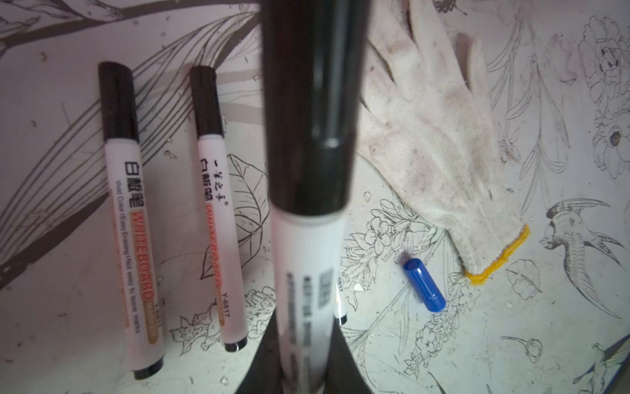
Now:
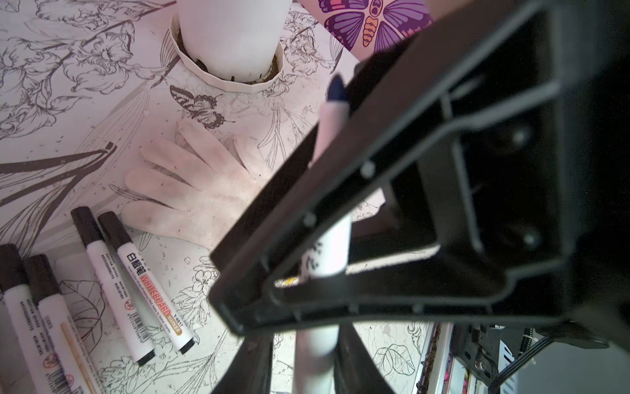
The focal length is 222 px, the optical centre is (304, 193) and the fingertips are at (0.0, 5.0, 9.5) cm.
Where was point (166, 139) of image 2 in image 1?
[383, 2]
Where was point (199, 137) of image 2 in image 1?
[425, 16]
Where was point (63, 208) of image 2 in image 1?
[245, 49]
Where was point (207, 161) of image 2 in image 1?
[426, 59]
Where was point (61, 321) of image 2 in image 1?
[229, 207]
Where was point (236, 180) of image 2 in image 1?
[456, 108]
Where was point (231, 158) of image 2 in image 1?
[456, 70]
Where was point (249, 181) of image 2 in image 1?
[475, 118]
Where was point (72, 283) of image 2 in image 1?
[240, 163]
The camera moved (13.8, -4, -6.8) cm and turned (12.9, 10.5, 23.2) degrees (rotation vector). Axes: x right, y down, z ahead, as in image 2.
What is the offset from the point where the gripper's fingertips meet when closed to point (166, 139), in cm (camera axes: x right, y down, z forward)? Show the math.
In image 1: (383, 2)
Lens distortion: small
Without the rotation = (383, 2) rotated by (-12.9, -10.5, -23.2) degrees = (274, 72)
Parallax in x = 274 - 166 = 108 px
Pixels from centre = 274 - 304 = -30 px
Depth = (focal length × move right - pixels from centre × move ahead) / parallax = (222 × 13.8 - (-30) × (-6.8)) / 108 = (3063.6 - 204) / 108 = 2859.6 / 108 = 26.5 cm
Right of the camera ≈ -16.5 cm
Down from the camera ≈ -6.0 cm
Offset = (right, down, depth) - fingertips = (-16.5, -6.0, 26.5) - (0.0, 5.0, 9.5) = (-16.5, -11.0, 17.0) cm
Between the fingers? no
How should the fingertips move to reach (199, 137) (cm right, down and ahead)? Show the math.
In image 1: (425, 16)
Lens distortion: small
Without the rotation = (425, 16) rotated by (-12.9, -10.5, -23.2) degrees = (310, 73)
Parallax in x = 310 - 199 = 111 px
Pixels from centre = 310 - 304 = 6 px
Depth = (focal length × move right - pixels from centre × move ahead) / parallax = (222 × 13.8 - 6 × (-6.8)) / 111 = (3063.6 - (-40.8)) / 111 = 3104.4 / 111 = 28.0 cm
Right of the camera ≈ -13.2 cm
Down from the camera ≈ -6.5 cm
Offset = (right, down, depth) - fingertips = (-13.2, -6.5, 28.0) - (0.0, 5.0, 9.5) = (-13.2, -11.5, 18.5) cm
Between the fingers? no
